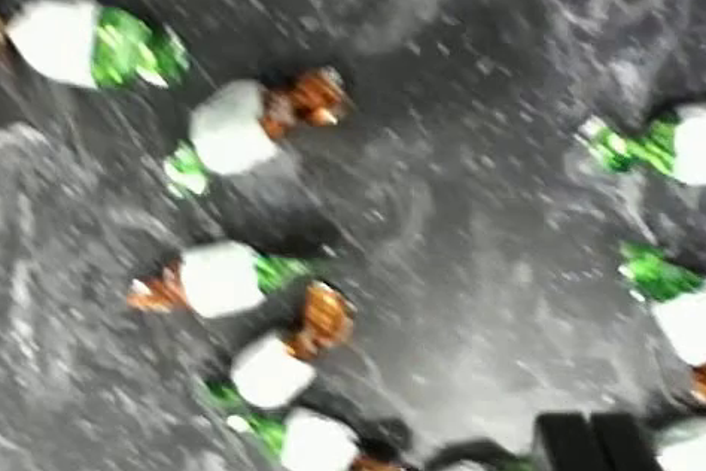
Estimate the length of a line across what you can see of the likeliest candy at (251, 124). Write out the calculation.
Real size ≈ 2.3 cm
Edges: (230, 82), (270, 159)
Apparent size = sqrt((270 - 230)^2 + (159 - 82)^2) = 87 px
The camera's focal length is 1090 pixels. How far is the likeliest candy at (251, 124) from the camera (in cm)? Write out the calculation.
Distance from the camera = focal length * real size / apparent size = 1090 * 2.3 / 87 = 28.8 cm
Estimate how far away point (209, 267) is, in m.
0.325
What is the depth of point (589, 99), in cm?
28.8
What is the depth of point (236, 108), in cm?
29.3
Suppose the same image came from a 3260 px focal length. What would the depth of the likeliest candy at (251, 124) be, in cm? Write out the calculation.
Distance from the camera = focal length * real size / apparent size = 3260 * 2.3 / 87 = 86.2 cm
